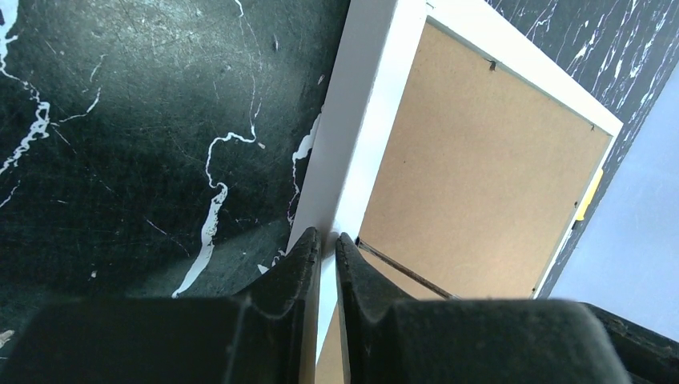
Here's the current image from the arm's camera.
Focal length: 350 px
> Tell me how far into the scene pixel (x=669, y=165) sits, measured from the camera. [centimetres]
63.7
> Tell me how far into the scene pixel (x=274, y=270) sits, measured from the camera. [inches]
3.8
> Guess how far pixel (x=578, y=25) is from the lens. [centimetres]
28.2
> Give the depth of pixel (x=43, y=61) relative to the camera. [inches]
3.4
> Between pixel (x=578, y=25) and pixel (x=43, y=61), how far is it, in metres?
0.355
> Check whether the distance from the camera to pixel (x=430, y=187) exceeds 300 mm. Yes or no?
no
